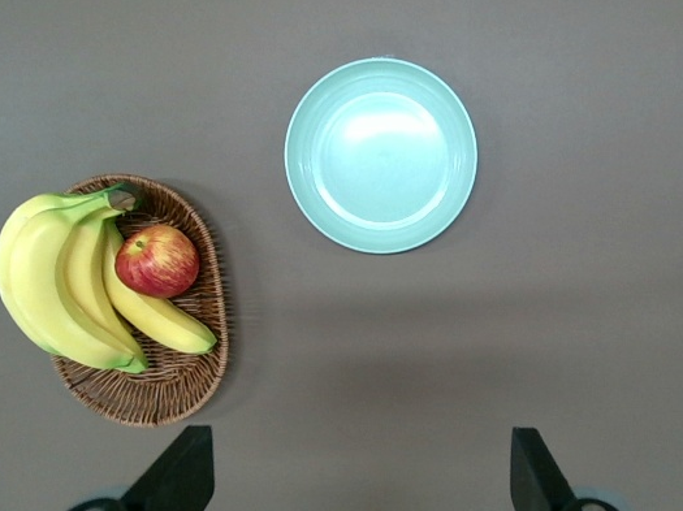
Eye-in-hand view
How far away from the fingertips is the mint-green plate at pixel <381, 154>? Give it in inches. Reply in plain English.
Looks like 15.8 in.
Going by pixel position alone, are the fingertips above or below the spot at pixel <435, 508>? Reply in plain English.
The fingertips appear above the spot at pixel <435, 508> in the photo.
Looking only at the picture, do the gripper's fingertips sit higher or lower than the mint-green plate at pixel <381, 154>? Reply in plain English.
In the picture, the gripper's fingertips appear lower than the mint-green plate at pixel <381, 154>.
